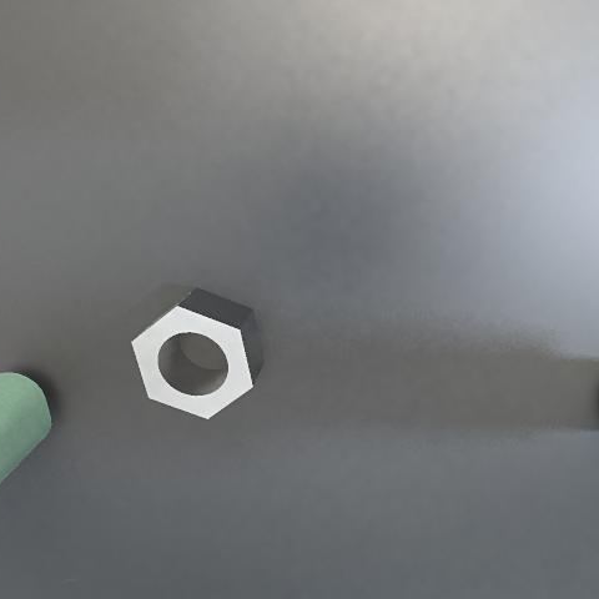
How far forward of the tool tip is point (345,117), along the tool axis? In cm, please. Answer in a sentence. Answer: Looking down the gripper's axis, the fingertips are behind point (345,117) by 0.5cm.
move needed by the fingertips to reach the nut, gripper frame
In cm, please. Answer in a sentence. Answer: The hand-frame displacement from the fingertips to the nut is 2.5cm to the left, 0.7cm up and 0.1cm back.
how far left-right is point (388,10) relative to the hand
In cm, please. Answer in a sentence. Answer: For the fingers to line up with point (388,10), the hand should shift 1.2cm to the right.
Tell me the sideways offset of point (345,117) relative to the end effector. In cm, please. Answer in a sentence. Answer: The sideways correction needed to align the end effector with point (345,117) is 0.5cm to the right.
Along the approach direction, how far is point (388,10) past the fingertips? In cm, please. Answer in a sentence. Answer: The remaining forward travel before the fingers are even with point (388,10) is 0.6cm.
